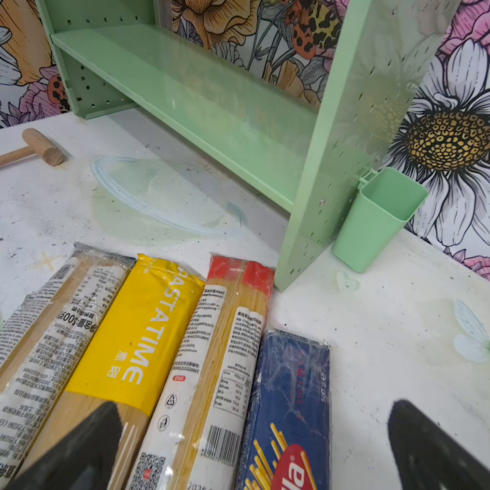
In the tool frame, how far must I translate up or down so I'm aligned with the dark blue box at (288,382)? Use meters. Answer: down 0.111
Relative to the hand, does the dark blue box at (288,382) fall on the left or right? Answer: right
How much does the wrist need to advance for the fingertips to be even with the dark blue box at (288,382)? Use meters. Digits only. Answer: 0.107
